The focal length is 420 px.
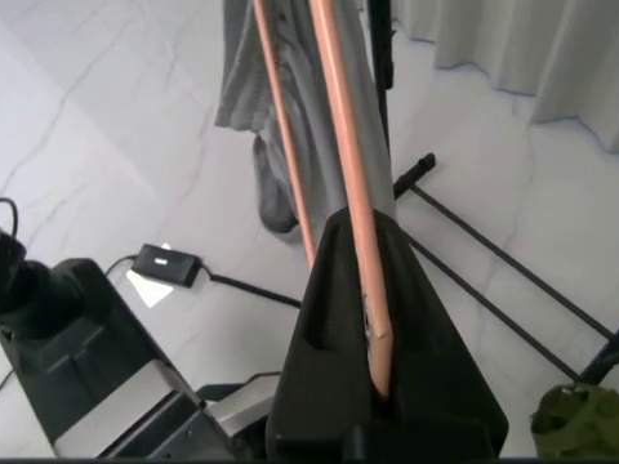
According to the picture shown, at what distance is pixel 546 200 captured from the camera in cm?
121.1

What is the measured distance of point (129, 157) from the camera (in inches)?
63.90

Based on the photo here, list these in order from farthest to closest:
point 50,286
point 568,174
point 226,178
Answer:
point 226,178
point 568,174
point 50,286

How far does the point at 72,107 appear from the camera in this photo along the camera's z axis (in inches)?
71.62

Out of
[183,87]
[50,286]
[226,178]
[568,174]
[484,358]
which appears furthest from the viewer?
[183,87]

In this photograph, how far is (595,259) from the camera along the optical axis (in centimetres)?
110.3

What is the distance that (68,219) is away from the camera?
152.4 cm

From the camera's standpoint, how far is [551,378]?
994mm

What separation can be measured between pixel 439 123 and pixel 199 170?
0.874 m

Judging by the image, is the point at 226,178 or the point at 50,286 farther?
the point at 226,178

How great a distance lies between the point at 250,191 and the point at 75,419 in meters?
1.032

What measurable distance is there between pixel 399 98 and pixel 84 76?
1429 mm

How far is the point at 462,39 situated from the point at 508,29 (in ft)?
0.646

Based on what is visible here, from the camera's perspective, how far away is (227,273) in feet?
4.296

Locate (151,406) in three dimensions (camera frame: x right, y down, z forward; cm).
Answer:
(-18.2, 20.2, 48.4)

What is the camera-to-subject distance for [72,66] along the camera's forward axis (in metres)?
1.961

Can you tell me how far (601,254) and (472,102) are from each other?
651 millimetres

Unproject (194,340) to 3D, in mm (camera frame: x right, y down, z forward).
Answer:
(-335, 317, 1220)

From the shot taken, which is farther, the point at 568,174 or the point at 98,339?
the point at 568,174

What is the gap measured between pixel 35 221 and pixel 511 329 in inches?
64.43

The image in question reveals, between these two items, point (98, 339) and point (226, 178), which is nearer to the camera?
point (98, 339)

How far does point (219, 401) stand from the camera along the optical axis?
882 mm

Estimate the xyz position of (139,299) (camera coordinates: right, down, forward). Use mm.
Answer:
(-530, 212, 1317)
